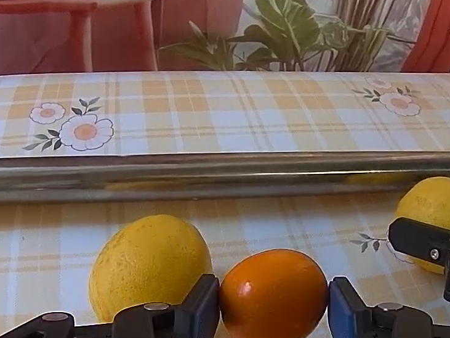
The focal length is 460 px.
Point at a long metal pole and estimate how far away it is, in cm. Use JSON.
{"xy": [229, 175], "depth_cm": 26.5}
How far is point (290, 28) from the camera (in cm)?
66.8
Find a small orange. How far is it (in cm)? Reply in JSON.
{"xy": [274, 295], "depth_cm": 13.4}
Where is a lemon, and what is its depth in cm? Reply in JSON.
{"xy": [154, 259], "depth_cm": 18.4}
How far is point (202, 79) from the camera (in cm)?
38.4
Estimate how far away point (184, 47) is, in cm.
66.7
